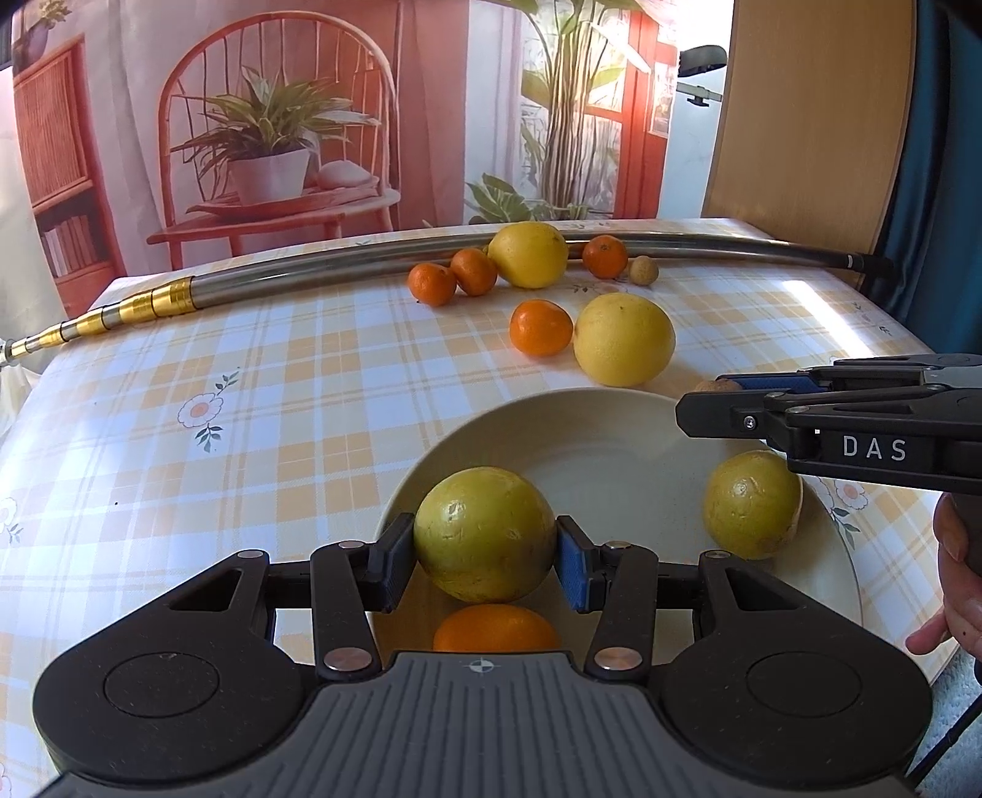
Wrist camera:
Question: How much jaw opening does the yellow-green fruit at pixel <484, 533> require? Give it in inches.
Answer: 1.7 inches.

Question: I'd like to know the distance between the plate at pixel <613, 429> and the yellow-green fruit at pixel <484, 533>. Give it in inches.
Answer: 4.7 inches.

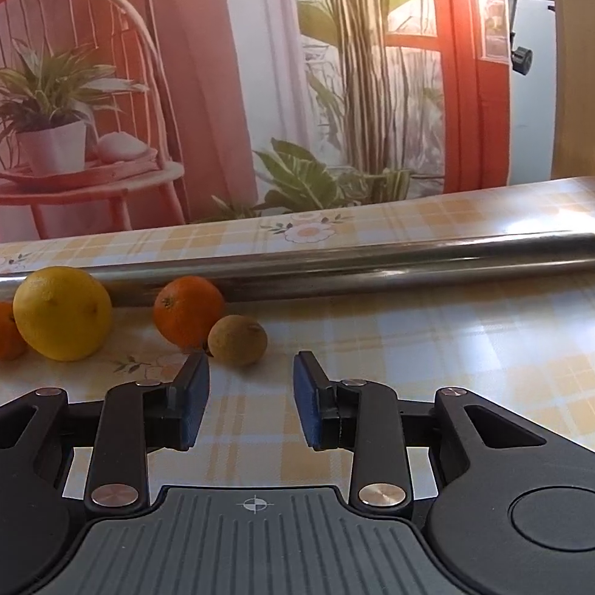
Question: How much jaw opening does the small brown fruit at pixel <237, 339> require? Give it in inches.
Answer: 1.1 inches.

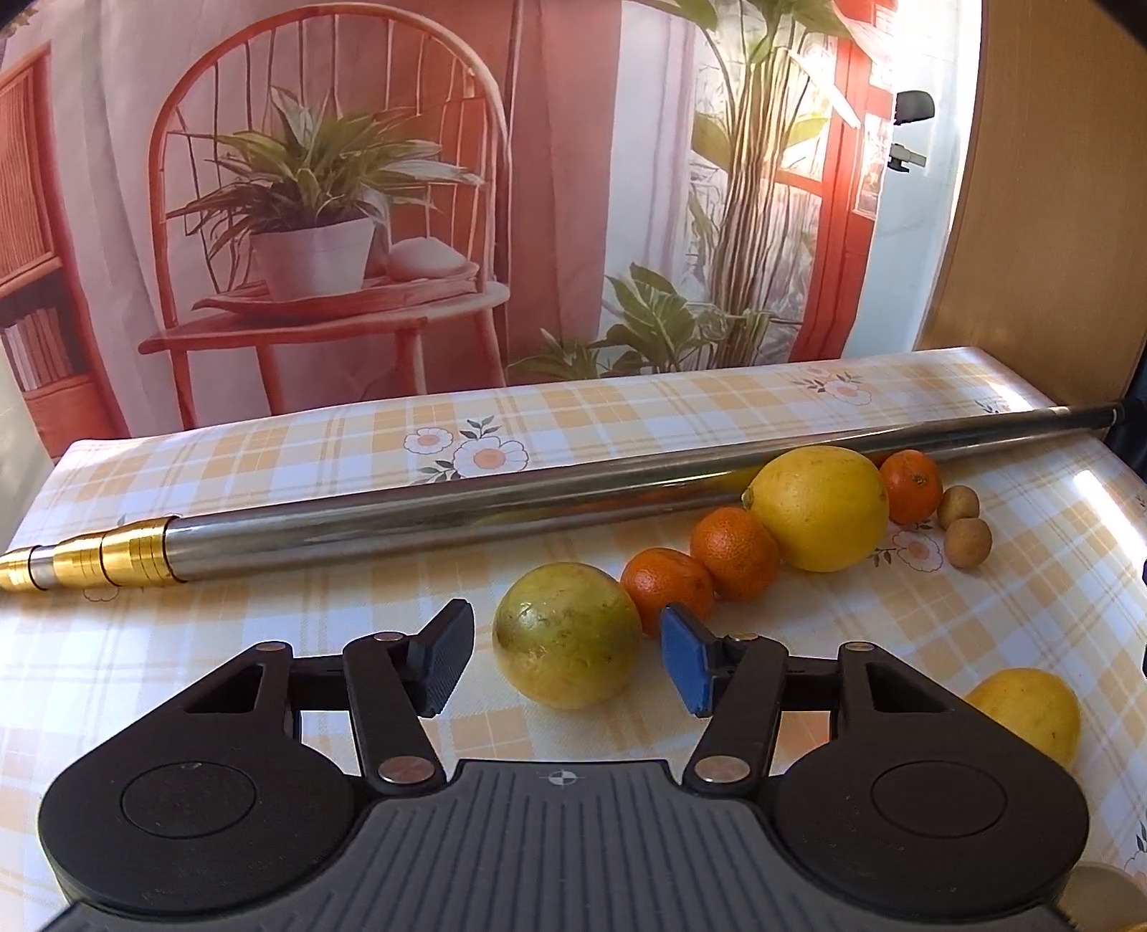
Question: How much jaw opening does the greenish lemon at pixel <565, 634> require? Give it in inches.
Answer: 1.9 inches.

